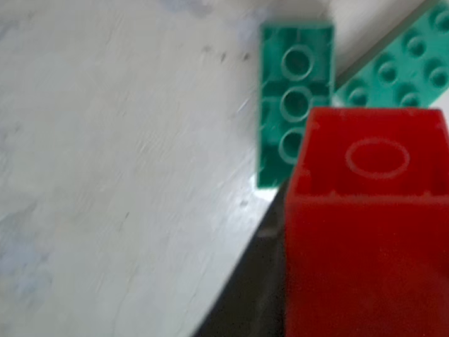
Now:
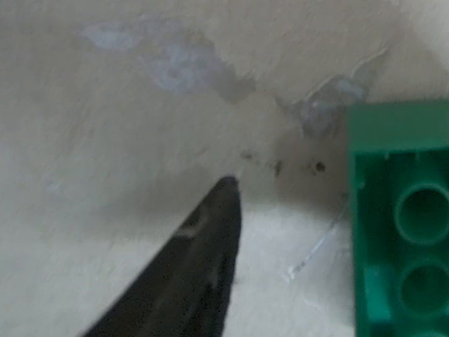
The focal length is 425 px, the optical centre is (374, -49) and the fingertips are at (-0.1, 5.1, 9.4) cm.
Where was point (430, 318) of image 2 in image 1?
[297, 120]
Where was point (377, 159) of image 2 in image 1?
[271, 35]
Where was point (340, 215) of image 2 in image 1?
[257, 86]
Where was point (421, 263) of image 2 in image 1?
[293, 89]
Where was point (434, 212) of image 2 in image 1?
[301, 63]
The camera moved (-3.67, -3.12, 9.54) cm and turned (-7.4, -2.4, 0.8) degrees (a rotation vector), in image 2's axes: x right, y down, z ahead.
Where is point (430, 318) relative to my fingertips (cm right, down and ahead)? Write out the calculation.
Match in image 1: (297, 120)
Lens distortion: small
Corrected for the turn = (297, 120) rotated by (7.4, 2.4, -0.8) degrees = (320, 59)
Shift in y = 59 - 318 = -259 px
Pixels from centre = 59 - (-49) = 108 px
Depth = (focal length * move down - pixels from centre * move ahead) / shift = (425 * (-3.12) - 108 * 9.54) / (-259) = (-1326 - 1030.32) / (-259) = -2356.32 / (-259) = 9.1 cm
Right of the camera ~ 1.2 cm
Down from the camera ~ 7.4 cm
Offset = (right, down, depth) - fingertips = (1.2, 7.4, 9.1) - (-0.1, 5.1, 9.4) = (1.3, 2.3, -0.3) cm
Would the fingertips close on that exact spot? no
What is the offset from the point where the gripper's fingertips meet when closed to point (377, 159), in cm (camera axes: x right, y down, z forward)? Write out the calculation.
Match in image 1: (271, 35)
Lens distortion: small
Corrected for the turn = (271, 35) rotated by (7.4, 2.4, -0.8) degrees = (292, -20)
Shift in y = -20 - 159 = -179 px
Pixels from centre = -20 - (-49) = 29 px
Depth = (focal length * move down - pixels from centre * move ahead) / shift = (425 * (-3.12) - 29 * 9.54) / (-179) = (-1326 - 276.66) / (-179) = -1602.66 / (-179) = 9.0 cm
Right of the camera ~ 0.1 cm
Down from the camera ~ 4.1 cm
Offset = (right, down, depth) - fingertips = (0.1, 4.1, 9.0) - (-0.1, 5.1, 9.4) = (0.2, -1.0, -0.4) cm
Would the fingertips close on that exact spot? maybe
